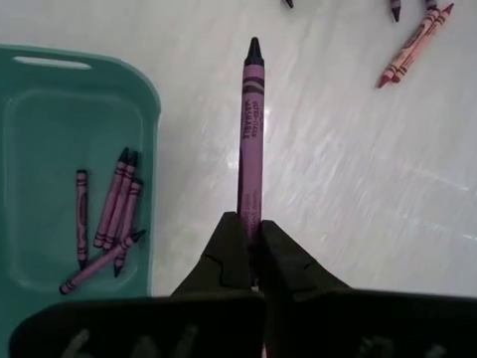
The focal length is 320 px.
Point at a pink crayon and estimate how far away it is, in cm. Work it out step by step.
Pixel: (82, 174)
Endpoints: (81, 170), (83, 267)
Size in the image = sqrt((83 - 81)^2 + (267 - 170)^2) = 97 px
Physical size: about 9.0 cm
Distance from the camera = focal length * physical size / size in the image = 320 * 9.0 / 97 = 29.7 cm
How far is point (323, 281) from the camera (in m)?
0.064
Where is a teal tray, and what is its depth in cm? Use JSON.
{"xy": [30, 113], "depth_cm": 26.6}
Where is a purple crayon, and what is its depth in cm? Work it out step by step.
Pixel: (68, 287)
Endpoints: (60, 292), (143, 230)
Size in the image = sqrt((143 - 60)^2 + (292 - 230)^2) = 104 px
Physical size: about 9.4 cm
Distance from the camera = focal length * physical size / size in the image = 320 * 9.4 / 104 = 28.9 cm
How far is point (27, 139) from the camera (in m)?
0.270
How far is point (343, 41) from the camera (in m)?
0.306
